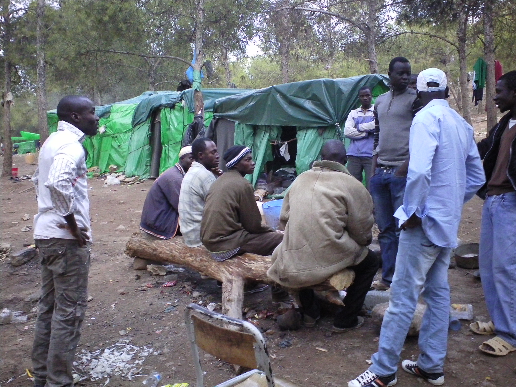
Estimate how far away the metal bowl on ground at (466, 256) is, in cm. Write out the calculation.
Opposite edges: (467, 243), (466, 268)
True size ≈ 27.4 cm
Size in the image = √((467 - 466)² + (268 - 243)²) = 25 px
Focal length ≈ 450 px
Depth = focal length × true size / size in the image = 450 × 27.4 / 25 = 493.2 cm
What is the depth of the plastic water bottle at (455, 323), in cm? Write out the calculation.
Opposite edges: (452, 314), (452, 330)
True size ≈ 12.1 cm
Size in the image = 330 - 314 = 16 px
Depth = focal length × true size / size in the image = 450 × 12.1 / 16 = 340.3 cm
